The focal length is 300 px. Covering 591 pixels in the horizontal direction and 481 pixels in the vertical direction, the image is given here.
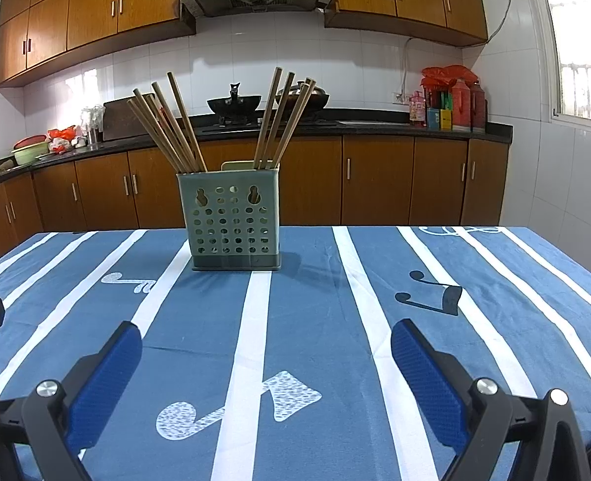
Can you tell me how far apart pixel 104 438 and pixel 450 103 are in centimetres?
226.7

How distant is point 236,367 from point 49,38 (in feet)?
7.626

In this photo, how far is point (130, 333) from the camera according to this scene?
0.098 metres

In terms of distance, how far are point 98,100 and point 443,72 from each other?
2.521m

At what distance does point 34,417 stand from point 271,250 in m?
0.375

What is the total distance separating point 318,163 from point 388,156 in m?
0.391

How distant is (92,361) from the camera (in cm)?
7.4

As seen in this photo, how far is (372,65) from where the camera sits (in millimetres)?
1835

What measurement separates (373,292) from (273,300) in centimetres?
12.6

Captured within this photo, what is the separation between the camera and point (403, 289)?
0.375 metres

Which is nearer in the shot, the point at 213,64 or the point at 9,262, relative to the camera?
the point at 9,262

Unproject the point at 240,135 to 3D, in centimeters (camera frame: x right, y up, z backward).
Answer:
(-26.9, 52.3, -142.8)

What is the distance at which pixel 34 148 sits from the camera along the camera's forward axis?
59.11 inches

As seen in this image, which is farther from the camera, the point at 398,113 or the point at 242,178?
the point at 398,113

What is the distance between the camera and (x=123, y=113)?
1734 millimetres

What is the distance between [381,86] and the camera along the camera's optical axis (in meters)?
1.896

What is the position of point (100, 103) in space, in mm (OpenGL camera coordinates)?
(-1415, 1026, -1731)

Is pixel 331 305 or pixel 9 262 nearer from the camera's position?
pixel 331 305

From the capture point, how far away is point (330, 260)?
1.485 ft

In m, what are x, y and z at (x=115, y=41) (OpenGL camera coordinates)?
(-1.124, 1.300, -1.387)

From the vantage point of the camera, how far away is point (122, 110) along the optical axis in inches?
67.98

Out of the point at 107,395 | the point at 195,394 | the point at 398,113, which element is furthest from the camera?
the point at 398,113

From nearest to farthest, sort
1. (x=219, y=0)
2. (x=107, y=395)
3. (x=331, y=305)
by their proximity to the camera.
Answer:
(x=107, y=395)
(x=331, y=305)
(x=219, y=0)
